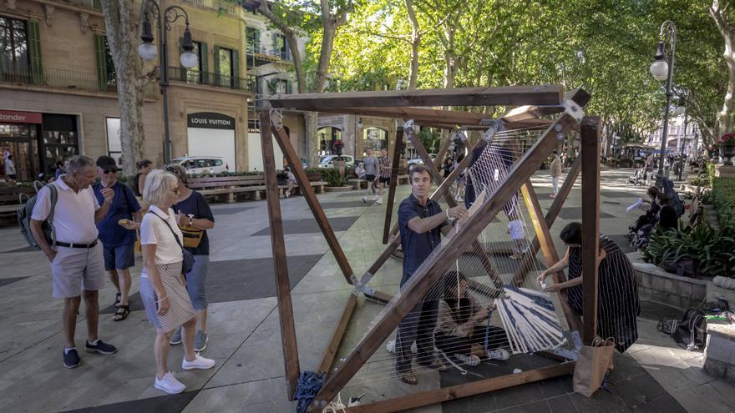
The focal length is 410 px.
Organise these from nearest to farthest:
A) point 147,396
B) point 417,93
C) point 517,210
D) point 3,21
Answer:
point 417,93
point 147,396
point 517,210
point 3,21

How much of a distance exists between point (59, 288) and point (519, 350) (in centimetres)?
389

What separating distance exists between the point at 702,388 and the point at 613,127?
1842 inches

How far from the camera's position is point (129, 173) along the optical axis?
1255 centimetres

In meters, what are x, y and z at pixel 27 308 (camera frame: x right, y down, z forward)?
(-4.04, 1.21, 4.90)

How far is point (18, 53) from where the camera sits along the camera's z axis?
18453mm

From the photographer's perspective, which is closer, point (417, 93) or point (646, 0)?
point (417, 93)

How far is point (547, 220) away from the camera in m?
4.36

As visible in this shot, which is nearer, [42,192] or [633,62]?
[42,192]

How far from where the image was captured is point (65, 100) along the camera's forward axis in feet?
64.5

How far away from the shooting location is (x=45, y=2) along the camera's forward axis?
18484 mm

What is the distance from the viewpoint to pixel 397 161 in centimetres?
668

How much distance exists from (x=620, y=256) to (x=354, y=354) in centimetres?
221

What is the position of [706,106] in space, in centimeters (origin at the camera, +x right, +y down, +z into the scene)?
(2606, -771, 3177)

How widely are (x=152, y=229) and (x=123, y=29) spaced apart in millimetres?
11531

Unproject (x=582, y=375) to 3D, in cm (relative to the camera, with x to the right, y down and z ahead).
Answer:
(159, 124, 304)

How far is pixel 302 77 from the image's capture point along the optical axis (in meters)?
17.2

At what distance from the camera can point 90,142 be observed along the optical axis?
2061 centimetres

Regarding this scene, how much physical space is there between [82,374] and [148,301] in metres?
1.18

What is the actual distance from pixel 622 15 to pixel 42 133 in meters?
26.4

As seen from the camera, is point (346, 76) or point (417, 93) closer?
point (417, 93)

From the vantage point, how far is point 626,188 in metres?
17.5

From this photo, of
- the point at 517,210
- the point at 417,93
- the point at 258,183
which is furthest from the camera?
the point at 258,183
